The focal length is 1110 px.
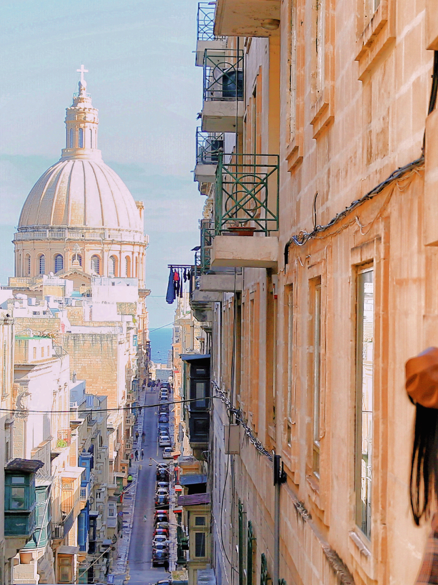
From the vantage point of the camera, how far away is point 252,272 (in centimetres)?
1822

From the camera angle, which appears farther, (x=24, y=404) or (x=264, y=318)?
(x=24, y=404)

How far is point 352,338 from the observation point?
25.8 feet

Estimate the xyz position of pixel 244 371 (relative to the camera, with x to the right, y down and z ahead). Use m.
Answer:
(0.46, 1.41, 19.82)

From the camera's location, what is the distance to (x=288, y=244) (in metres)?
12.8

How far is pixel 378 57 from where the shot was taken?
6.82 m

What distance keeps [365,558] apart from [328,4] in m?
4.67

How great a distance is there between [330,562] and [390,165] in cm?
329

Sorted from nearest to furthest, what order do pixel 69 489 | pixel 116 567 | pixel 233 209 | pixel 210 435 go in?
pixel 233 209 → pixel 210 435 → pixel 69 489 → pixel 116 567

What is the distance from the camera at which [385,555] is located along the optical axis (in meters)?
6.18

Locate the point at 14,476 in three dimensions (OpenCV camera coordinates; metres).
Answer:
(-7.74, 6.94, 41.76)

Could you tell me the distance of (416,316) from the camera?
5433 millimetres

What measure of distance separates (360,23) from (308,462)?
15.2ft

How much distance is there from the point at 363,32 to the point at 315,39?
3344 mm

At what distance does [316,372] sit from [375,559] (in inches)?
153

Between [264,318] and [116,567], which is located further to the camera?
[116,567]

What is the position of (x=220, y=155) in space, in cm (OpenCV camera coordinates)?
(3, -239, 1961)

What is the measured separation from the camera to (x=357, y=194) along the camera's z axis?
7525 millimetres

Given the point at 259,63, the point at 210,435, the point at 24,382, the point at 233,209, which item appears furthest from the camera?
the point at 24,382

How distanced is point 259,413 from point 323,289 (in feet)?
22.6

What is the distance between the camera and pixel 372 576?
654 centimetres

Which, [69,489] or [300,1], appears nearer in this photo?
[300,1]

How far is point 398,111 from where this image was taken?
6.15 meters
